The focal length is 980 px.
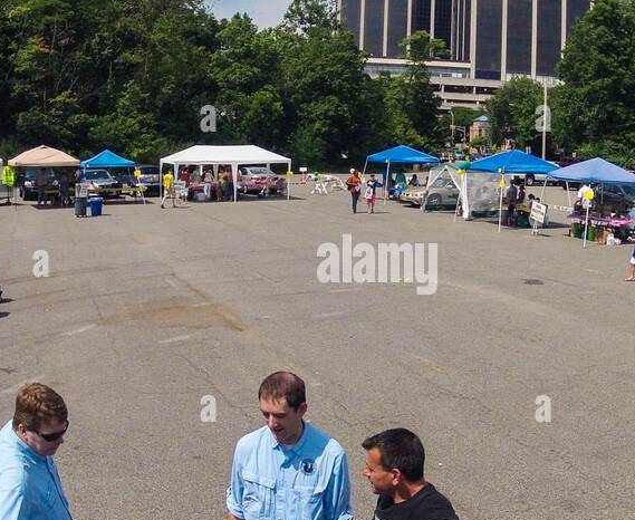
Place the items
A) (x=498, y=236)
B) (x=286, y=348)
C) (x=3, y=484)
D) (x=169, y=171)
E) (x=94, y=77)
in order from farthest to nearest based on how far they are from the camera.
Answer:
(x=94, y=77)
(x=169, y=171)
(x=498, y=236)
(x=286, y=348)
(x=3, y=484)

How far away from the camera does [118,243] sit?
26.6 m

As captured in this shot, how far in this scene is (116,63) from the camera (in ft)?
219

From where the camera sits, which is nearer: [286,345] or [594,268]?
[286,345]

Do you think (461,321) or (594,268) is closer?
(461,321)

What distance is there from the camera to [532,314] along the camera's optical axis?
16.4 m

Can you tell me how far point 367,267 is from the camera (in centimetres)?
2172

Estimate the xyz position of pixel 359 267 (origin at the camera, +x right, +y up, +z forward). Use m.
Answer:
(0.95, -0.17, 21.70)

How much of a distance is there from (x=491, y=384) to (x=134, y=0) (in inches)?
2477

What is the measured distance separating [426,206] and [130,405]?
3042cm

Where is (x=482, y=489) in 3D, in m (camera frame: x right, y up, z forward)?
(1.41, -1.95, 8.20)

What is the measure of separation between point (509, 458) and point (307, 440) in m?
4.91

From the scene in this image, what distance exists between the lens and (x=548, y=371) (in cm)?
1241

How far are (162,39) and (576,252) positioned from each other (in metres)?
46.4

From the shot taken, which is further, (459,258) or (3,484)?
(459,258)

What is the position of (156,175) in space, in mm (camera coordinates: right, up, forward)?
(-8225, 4284, 51570)

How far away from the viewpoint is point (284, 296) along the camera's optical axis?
1781cm

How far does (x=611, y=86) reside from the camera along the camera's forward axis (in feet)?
259

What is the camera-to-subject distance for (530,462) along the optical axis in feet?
29.1

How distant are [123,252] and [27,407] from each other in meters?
20.3

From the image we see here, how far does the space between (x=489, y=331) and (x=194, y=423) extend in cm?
614

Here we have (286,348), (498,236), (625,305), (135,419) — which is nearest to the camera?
(135,419)

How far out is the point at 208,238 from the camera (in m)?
28.0
